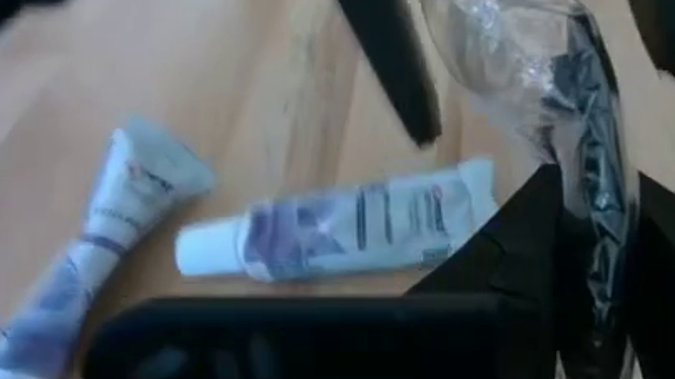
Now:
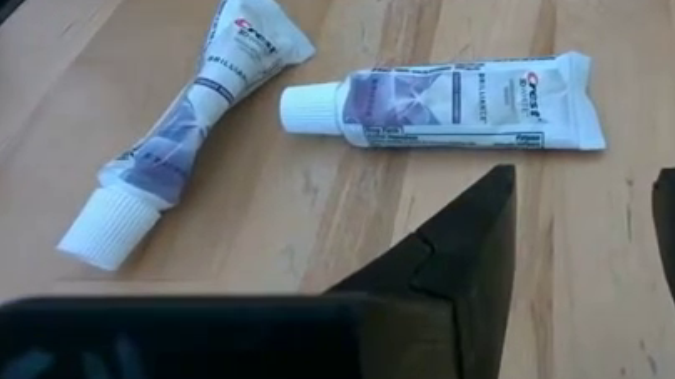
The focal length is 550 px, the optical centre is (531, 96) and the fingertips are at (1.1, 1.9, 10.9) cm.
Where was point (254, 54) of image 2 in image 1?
[148, 199]
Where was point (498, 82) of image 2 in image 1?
[403, 200]
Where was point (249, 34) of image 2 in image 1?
[142, 178]
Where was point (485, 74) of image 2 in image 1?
[390, 194]
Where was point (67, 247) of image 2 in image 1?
out of view
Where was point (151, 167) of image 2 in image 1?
[27, 348]
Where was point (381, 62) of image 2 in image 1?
[287, 186]
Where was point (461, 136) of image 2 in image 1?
[368, 260]
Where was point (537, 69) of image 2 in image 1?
[441, 181]
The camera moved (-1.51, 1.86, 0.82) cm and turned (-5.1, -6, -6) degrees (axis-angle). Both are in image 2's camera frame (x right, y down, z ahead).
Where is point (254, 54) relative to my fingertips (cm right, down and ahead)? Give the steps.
In image 1: (148, 199)
Lens distortion: small
With the camera's turn undone = (148, 199) rotated by (5.1, 6, 6) degrees = (225, 110)
Parallax in y = 110 - 54 = 56 px
Pixels from centre = 110 - 96 = 14 px
Depth = (focal length × move down - pixels from centre × move ahead) / parallax = (550 × 1.86 - 14 × 0.82) / 56 = (1023 - 11.48) / 56 = 1011.52 / 56 = 18.1 cm
Right of the camera = (x - centre x) × depth / focal length = (254 - 531) × 18.1 / 550 = -9.1 cm
Down from the camera = (y - centre y) × depth / focal length = (54 - 96) × 18.1 / 550 = -1.4 cm
From the fingertips = (right, down, depth) - fingertips = (-9.1, -1.4, 18.1) - (1.1, 1.9, 10.9) = (-10.2, -3.3, 7.2) cm
Is that point where the fingertips would close? no
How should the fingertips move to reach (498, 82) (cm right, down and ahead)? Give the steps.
In image 1: (403, 200)
Lens distortion: small
With the camera's turn undone = (403, 200) rotated by (5.1, 6, 6) degrees = (456, 138)
Parallax in y = 138 - 82 = 56 px
Pixels from centre = 138 - 96 = 42 px
Depth = (focal length × move down - pixels from centre × move ahead) / parallax = (550 × 1.86 - 42 × 0.82) / 56 = (1023 - 34.44) / 56 = 988.56 / 56 = 17.7 cm
Right of the camera = (x - centre x) × depth / focal length = (498 - 531) × 17.7 / 550 = -1.1 cm
Down from the camera = (y - centre y) × depth / focal length = (82 - 96) × 17.7 / 550 = -0.5 cm
From the fingertips = (right, down, depth) - fingertips = (-1.1, -0.5, 17.7) - (1.1, 1.9, 10.9) = (-2.2, -2.4, 6.8) cm
Is that point where the fingertips would close? no
